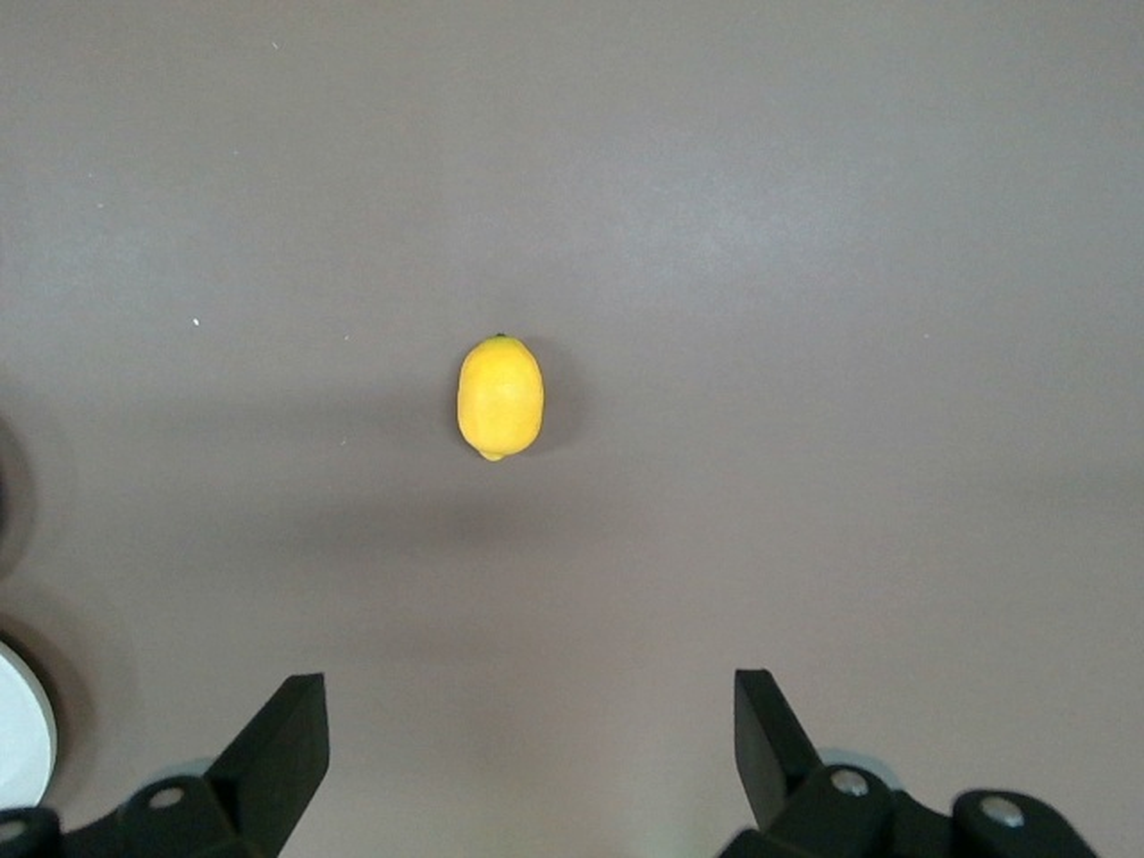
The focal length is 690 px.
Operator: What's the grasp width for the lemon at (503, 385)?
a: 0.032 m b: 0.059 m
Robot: b
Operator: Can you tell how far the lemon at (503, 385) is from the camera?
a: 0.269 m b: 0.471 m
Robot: b
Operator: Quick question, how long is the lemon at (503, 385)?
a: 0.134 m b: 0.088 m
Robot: b
